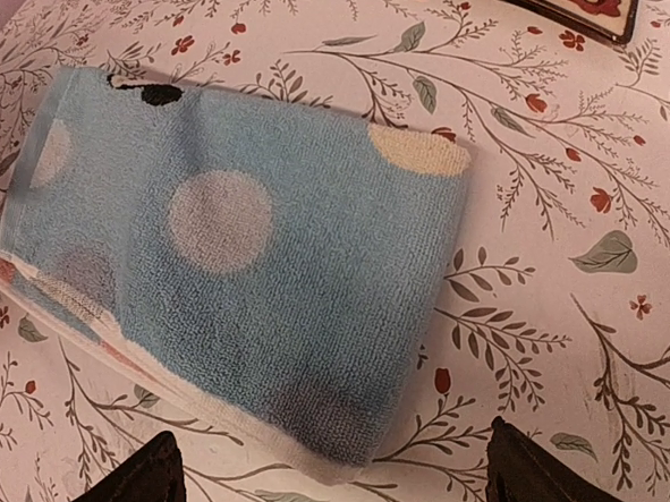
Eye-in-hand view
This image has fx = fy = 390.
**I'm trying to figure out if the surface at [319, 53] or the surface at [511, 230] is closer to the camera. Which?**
surface at [511, 230]

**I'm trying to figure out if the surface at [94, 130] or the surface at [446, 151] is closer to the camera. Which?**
surface at [446, 151]

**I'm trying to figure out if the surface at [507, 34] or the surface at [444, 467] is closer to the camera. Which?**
surface at [444, 467]

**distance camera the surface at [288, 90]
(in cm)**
18.3

